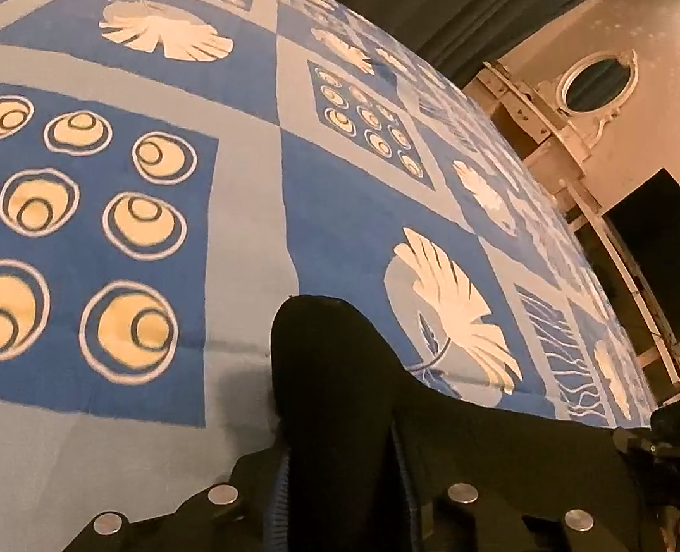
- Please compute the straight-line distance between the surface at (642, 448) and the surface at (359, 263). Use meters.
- 0.238 meters
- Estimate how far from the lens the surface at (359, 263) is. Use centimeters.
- 21.0 centimeters
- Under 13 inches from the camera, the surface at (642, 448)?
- yes
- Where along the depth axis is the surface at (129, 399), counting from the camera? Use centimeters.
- 9.7 centimeters
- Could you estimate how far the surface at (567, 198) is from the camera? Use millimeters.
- 1989 millimeters
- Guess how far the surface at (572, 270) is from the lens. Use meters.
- 0.660 meters
